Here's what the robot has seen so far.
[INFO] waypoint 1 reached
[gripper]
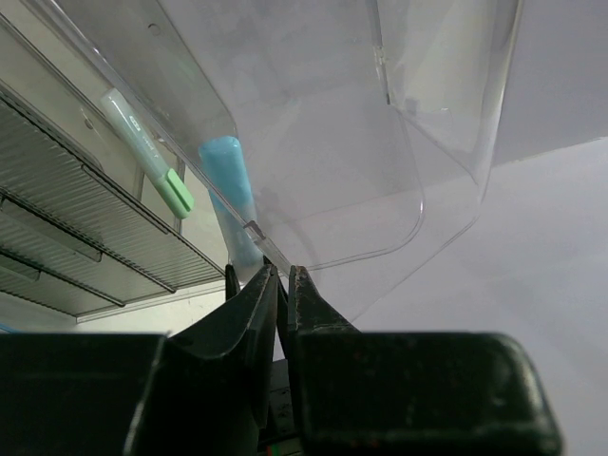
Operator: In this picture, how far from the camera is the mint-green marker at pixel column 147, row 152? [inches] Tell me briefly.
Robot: Somewhere near 11.8 inches.
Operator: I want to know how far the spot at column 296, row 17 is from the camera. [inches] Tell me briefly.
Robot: About 11.8 inches from the camera.
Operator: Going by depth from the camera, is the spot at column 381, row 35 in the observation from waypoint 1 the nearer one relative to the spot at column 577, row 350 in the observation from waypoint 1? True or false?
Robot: true
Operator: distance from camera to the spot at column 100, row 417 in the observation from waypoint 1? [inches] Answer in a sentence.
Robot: Its depth is about 1.2 inches.
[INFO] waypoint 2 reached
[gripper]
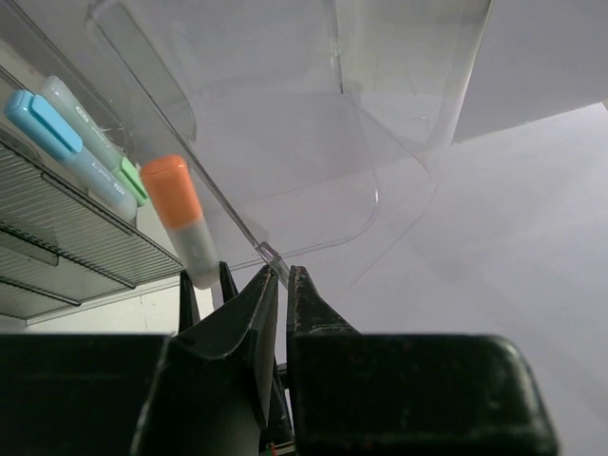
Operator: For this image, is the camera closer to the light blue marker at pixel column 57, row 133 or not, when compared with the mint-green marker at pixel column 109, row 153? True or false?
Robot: true
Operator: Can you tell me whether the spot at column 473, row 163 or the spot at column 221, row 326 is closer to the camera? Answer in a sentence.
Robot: I'd say the spot at column 221, row 326.
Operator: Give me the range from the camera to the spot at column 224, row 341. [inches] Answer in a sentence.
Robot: It's 2.9 inches away.
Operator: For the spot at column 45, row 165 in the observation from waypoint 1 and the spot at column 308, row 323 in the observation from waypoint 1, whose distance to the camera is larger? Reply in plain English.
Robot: Probably the spot at column 45, row 165 in the observation from waypoint 1.
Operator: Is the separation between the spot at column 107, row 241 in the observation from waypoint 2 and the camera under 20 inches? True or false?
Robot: true
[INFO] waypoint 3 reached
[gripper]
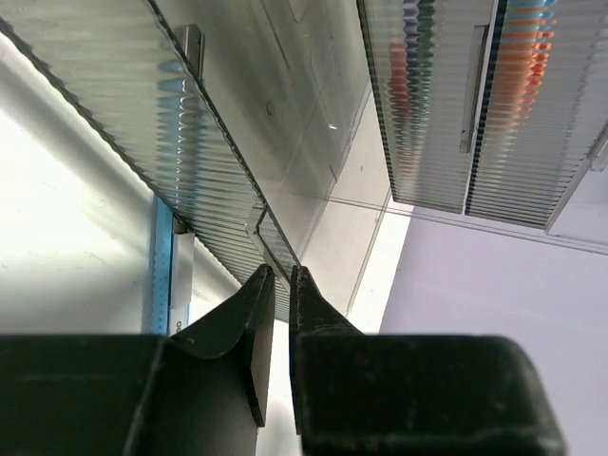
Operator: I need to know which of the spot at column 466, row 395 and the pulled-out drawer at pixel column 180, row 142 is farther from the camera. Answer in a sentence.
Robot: That's the pulled-out drawer at pixel column 180, row 142.
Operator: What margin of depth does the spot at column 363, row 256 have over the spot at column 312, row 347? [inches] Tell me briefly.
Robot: About 17.4 inches further away.
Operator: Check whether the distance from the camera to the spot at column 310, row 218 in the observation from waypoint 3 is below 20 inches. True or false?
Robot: true
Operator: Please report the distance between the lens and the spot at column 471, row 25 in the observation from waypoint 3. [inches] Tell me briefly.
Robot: Around 5.5 inches.
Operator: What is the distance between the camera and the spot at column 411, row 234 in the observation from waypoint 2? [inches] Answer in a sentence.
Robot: It's roughly 31.6 inches from the lens.
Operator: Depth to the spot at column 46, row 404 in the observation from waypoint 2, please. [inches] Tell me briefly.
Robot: Roughly 1.2 inches from the viewpoint.
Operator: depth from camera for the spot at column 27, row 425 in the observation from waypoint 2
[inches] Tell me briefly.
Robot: 1.2 inches or so.
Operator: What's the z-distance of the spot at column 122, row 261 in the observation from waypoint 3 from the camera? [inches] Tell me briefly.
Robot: About 5.6 inches from the camera.
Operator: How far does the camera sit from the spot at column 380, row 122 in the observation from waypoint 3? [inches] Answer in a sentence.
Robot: The spot at column 380, row 122 in the observation from waypoint 3 sits about 8.4 inches away.
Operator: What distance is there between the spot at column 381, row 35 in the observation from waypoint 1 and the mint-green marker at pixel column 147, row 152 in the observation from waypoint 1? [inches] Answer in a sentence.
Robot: It's about 8.7 inches.
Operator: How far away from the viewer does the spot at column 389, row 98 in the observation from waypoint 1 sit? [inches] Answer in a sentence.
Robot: It's roughly 14.6 inches from the lens.
